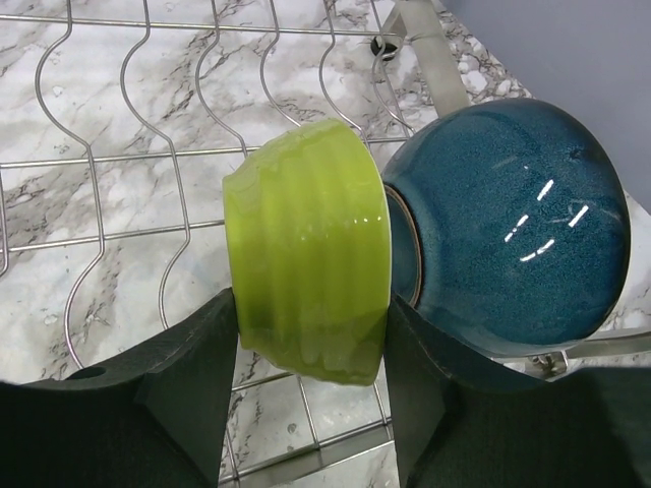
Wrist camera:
Can you tell how far the spot at pixel (x=567, y=93) is from the camera? Report lengths in millimeters. Answer: ~391 mm
Does the spot at pixel (x=410, y=105) sit beyond the 450 mm mark from the camera? Answer: No
Let me check the distance from the spot at pixel (x=370, y=307) to the spot at pixel (x=511, y=56). Report lengths in millimeters. Answer: ~389 mm
Looking at this photo, what's the depth of the spot at pixel (x=370, y=307)? Report lengths in millimeters. Answer: ~133 mm
Can you tell how far the spot at pixel (x=335, y=110) is from the camera? Report lengths in millimeters. Answer: ~308 mm
If I'm looking through this camera, how far away is the spot at pixel (x=509, y=184)? Report lengths in millimeters. Answer: ~141 mm
From this vantage point, how far off is the spot at pixel (x=511, y=56)? Report lengths in millimeters. Answer: ~405 mm
